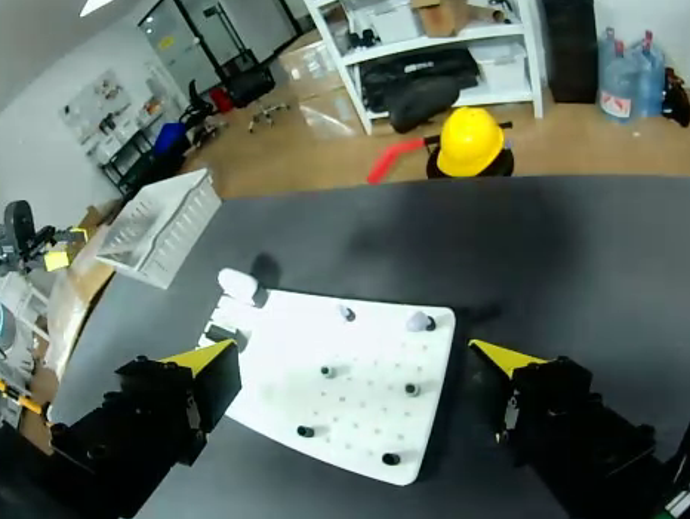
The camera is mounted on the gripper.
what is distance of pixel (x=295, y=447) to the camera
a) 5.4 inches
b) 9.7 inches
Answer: b) 9.7 inches
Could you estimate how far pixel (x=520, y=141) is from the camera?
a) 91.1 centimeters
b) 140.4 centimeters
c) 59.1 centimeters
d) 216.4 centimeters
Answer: b) 140.4 centimeters
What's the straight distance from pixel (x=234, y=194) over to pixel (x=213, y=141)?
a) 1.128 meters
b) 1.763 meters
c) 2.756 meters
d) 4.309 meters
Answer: b) 1.763 meters
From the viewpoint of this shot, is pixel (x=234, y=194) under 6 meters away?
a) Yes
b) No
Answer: a) Yes
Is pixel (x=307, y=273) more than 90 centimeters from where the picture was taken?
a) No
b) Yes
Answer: a) No
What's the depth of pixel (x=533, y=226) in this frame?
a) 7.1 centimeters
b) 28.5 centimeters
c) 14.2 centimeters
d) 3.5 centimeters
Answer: b) 28.5 centimeters
